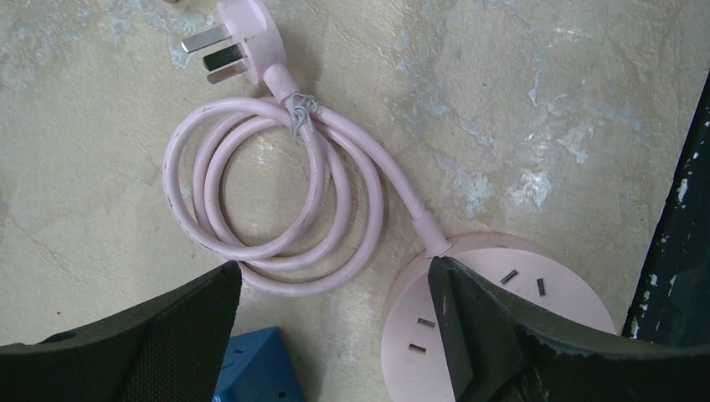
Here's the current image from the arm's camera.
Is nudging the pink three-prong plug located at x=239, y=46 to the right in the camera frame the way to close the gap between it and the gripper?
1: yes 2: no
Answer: 1: yes
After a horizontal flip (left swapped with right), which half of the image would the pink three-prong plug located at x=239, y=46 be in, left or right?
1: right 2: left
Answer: 1: right
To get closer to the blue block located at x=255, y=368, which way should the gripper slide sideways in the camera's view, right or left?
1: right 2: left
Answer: 2: left
